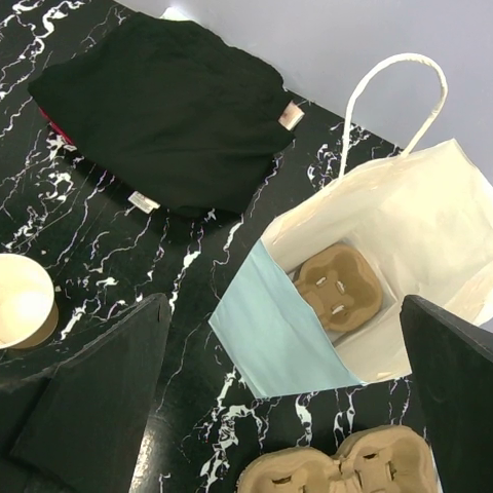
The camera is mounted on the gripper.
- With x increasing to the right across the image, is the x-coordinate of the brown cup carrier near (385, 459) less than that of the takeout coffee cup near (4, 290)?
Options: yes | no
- no
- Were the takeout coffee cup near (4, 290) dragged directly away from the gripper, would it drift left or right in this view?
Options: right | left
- left
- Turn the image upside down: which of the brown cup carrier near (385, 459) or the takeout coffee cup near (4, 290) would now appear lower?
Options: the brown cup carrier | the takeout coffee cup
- the takeout coffee cup
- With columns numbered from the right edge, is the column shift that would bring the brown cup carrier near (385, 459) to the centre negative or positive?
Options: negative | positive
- positive
